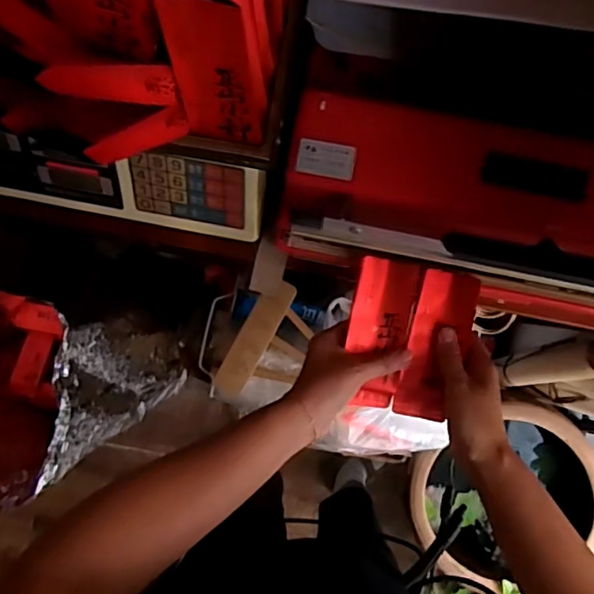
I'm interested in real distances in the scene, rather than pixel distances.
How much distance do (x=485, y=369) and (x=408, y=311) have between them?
0.274 feet

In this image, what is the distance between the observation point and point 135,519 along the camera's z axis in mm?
370

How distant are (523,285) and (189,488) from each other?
0.34 m

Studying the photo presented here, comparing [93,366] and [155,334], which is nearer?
[93,366]

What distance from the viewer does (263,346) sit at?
2.256 ft

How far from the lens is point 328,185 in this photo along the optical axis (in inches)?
19.10

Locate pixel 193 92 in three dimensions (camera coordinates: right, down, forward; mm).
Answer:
(-71, -142, 385)

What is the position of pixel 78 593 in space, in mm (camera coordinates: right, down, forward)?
(-128, 175, 329)

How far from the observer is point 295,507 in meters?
1.29

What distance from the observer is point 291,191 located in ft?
1.60

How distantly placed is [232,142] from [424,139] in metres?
0.19

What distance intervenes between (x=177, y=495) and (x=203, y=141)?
0.26m

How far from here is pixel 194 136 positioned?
413 mm

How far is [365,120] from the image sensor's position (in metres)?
0.49

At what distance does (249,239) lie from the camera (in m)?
0.55

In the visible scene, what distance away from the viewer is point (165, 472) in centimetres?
39.1

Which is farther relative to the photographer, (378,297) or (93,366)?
(93,366)

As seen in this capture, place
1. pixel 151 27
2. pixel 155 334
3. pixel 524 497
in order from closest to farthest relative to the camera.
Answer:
1. pixel 151 27
2. pixel 524 497
3. pixel 155 334

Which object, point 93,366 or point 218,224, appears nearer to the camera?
point 218,224

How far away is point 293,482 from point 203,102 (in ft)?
3.56

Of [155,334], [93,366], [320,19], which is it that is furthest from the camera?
[155,334]

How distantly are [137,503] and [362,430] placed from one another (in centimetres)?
41.3

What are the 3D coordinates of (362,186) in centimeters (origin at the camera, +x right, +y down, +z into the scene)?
(5.9, -9.9, 48.7)
